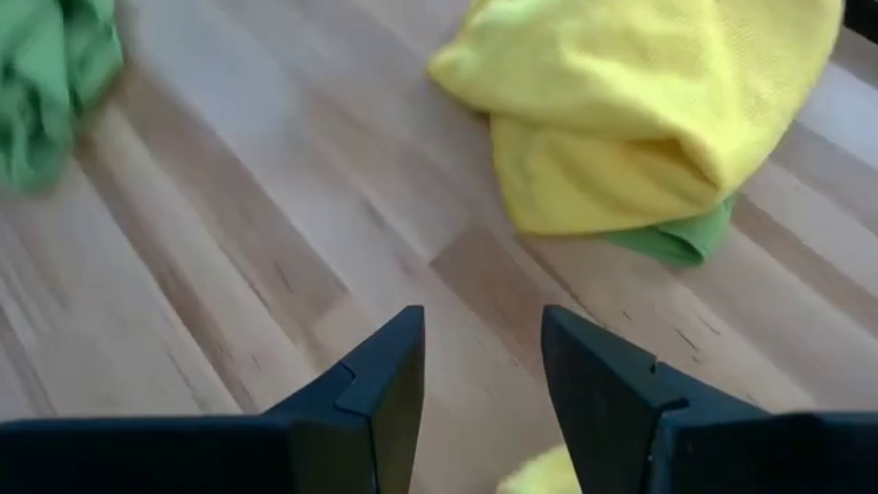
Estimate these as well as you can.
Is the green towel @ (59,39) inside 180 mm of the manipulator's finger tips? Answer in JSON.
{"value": false}

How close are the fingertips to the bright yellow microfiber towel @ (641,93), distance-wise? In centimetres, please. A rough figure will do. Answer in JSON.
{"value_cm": 13}

